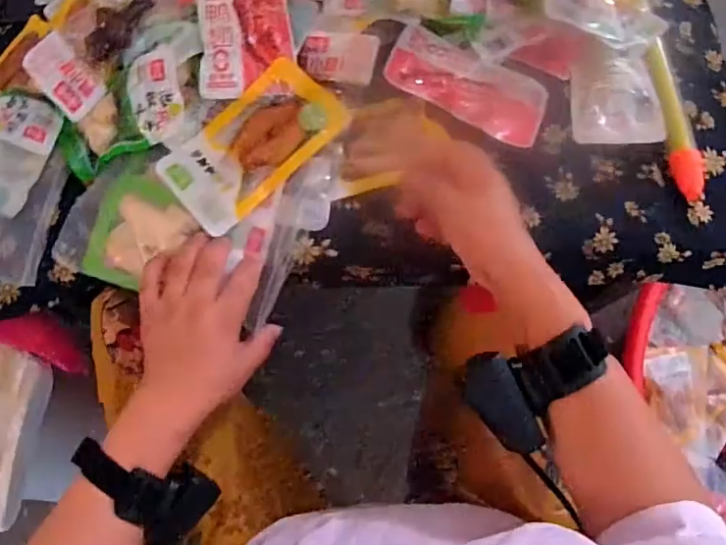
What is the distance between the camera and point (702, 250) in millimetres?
474

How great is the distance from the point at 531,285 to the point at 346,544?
0.206m

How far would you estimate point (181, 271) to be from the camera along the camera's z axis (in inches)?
16.38

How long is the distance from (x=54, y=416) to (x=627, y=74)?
75.0 cm

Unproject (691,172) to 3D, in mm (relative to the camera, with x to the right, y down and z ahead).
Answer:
(288, -90, 468)

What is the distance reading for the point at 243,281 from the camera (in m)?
0.427

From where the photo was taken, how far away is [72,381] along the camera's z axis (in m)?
0.710

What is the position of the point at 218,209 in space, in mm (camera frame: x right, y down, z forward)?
(-107, -47, 437)

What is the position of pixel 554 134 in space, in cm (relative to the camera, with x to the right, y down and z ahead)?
(16.4, -12.0, 49.0)

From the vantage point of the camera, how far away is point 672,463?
334 mm

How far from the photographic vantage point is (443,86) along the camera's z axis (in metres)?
0.486

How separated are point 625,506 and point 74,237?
452 millimetres

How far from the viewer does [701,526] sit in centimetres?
28.7

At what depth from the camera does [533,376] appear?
0.363 m

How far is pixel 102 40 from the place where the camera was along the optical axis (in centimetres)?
45.4
